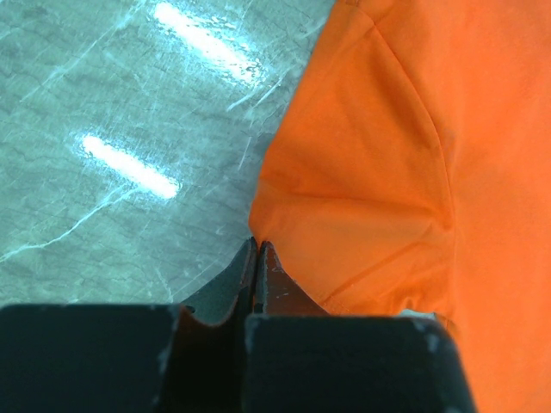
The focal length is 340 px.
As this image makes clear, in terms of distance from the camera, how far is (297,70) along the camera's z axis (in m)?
0.186

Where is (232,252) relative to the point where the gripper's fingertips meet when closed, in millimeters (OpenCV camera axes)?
(-21, 10, 63)

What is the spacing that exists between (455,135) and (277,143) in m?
0.109

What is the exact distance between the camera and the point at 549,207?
23.7cm

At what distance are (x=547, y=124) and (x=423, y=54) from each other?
0.105 meters

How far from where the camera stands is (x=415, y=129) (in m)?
0.201

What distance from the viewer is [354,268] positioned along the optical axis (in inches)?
8.69

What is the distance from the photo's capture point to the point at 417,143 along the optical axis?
0.204m

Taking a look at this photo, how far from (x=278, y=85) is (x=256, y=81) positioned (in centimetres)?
1.2

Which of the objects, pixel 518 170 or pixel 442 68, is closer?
pixel 442 68

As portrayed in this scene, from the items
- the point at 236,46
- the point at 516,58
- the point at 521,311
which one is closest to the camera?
the point at 236,46

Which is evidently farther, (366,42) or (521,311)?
(521,311)

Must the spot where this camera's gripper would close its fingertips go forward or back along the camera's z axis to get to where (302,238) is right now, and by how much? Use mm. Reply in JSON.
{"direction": "forward", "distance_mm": 60}

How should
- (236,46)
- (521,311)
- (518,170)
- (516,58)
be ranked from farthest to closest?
1. (521,311)
2. (518,170)
3. (516,58)
4. (236,46)

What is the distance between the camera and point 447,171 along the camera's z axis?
211 millimetres

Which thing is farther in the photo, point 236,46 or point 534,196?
point 534,196

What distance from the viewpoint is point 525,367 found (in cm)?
27.6

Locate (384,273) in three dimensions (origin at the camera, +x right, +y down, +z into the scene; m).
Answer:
(0.073, 0.043, 0.223)

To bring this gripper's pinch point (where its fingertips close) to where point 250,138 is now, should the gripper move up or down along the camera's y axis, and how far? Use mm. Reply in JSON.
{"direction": "up", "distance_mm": 58}

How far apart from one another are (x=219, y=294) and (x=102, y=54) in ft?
0.493

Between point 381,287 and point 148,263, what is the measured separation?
15.2cm

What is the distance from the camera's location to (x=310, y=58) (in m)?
0.185

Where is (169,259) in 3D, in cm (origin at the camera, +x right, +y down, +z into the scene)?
(-6.5, 3.1, 20.7)

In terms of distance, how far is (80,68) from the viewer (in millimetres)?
170

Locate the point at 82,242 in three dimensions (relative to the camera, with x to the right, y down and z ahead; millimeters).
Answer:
(-113, 20, 196)

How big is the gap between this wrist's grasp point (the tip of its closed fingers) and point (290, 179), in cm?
6.6
